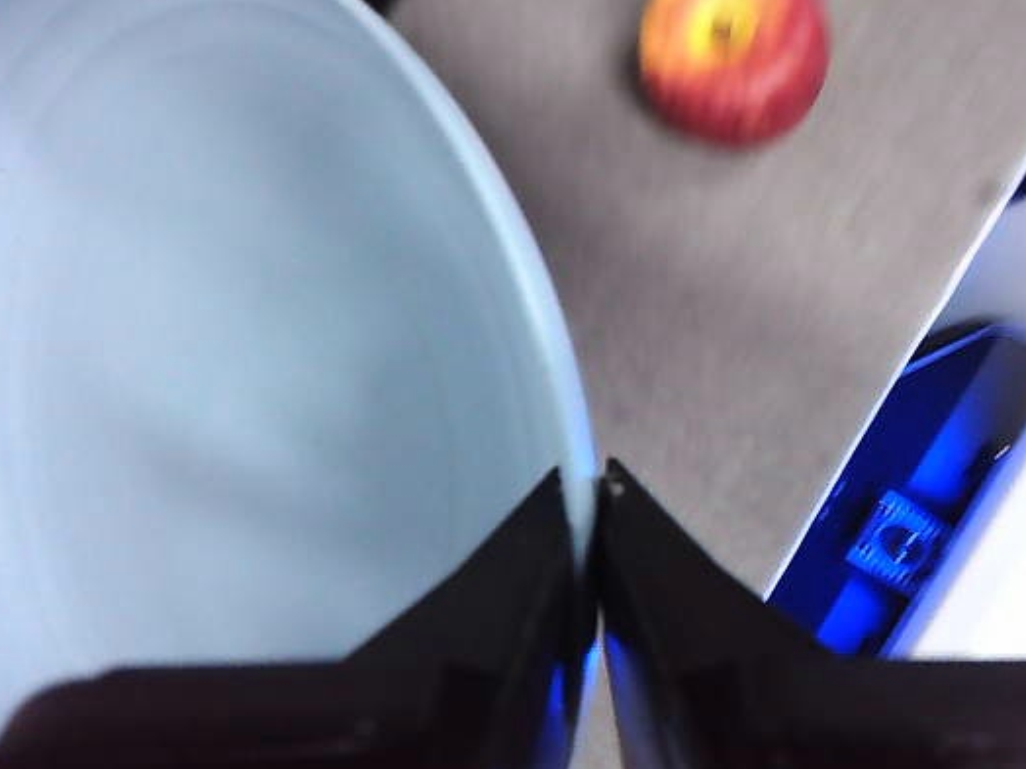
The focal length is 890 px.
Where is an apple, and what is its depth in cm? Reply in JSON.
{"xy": [733, 30], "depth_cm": 33.3}
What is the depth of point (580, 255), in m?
0.371
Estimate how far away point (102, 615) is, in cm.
20.2
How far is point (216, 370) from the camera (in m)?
0.192
